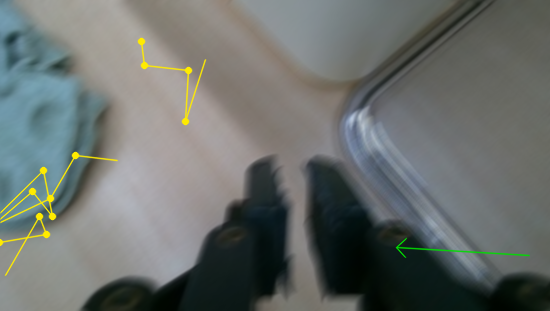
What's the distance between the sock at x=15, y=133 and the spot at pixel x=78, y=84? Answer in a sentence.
The straight-line distance between the sock at x=15, y=133 and the spot at pixel x=78, y=84 is 3.7 cm.
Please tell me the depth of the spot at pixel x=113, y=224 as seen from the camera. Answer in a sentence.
The spot at pixel x=113, y=224 sits 14.3 cm from the camera.
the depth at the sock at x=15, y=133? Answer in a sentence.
The sock at x=15, y=133 has a depth from the camera of 14.5 cm.
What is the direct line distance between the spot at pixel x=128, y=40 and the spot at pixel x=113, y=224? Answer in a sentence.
The distance separating the spot at pixel x=128, y=40 and the spot at pixel x=113, y=224 is roughly 9.4 cm.
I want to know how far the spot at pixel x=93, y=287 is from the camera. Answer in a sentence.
The spot at pixel x=93, y=287 is at a depth of 13.7 cm.
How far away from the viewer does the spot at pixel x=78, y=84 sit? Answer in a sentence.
The camera sees the spot at pixel x=78, y=84 at a depth of 14.8 cm.
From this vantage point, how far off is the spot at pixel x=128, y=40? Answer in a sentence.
The camera sees the spot at pixel x=128, y=40 at a depth of 16.4 cm.
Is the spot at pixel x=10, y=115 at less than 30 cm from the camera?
Yes.
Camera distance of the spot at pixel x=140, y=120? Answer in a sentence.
The camera depth at the spot at pixel x=140, y=120 is 15.4 cm.
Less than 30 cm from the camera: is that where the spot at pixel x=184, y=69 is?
Yes.
